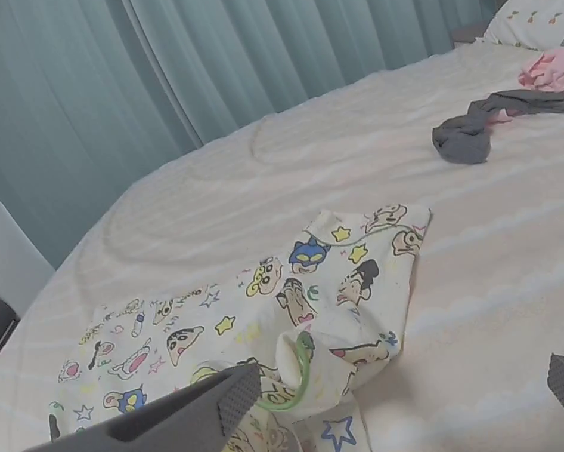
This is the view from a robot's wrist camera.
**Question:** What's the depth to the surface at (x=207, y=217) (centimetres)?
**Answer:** Approximately 60.9 cm

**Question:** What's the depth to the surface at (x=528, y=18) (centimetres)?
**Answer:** Approximately 55.0 cm

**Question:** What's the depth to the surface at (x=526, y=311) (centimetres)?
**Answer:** Approximately 16.1 cm

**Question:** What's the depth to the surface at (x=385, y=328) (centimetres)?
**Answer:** Approximately 22.0 cm

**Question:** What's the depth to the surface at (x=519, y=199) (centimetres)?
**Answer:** Approximately 23.6 cm

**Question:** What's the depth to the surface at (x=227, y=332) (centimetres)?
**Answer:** Approximately 31.7 cm

